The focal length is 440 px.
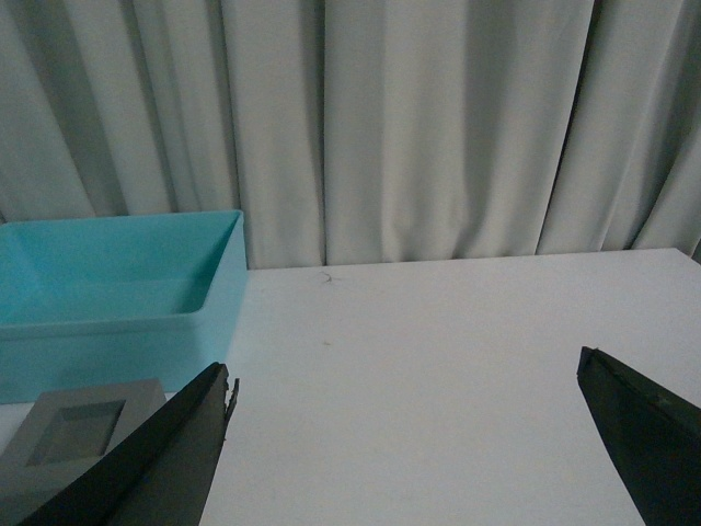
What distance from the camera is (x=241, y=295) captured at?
580mm

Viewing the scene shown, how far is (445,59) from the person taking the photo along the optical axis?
0.524m

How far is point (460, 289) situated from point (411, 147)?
0.205 metres

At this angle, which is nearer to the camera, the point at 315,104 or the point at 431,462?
the point at 431,462

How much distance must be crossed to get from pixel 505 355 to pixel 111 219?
0.528 metres

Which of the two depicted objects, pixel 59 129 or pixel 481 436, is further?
pixel 59 129

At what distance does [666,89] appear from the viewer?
56.0 centimetres

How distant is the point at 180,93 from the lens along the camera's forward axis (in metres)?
0.500

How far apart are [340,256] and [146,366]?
31.6 centimetres

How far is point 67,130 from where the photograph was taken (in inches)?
21.77

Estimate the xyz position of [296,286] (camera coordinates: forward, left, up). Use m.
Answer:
(0.616, 0.077, -0.026)

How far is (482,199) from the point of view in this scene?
624 mm

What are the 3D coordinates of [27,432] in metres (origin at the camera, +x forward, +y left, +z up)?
(0.318, 0.238, -0.121)

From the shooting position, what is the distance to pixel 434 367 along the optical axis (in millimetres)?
477

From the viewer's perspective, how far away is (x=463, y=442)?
394 mm

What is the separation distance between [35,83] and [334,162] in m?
0.362

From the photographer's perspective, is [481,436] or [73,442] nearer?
[73,442]
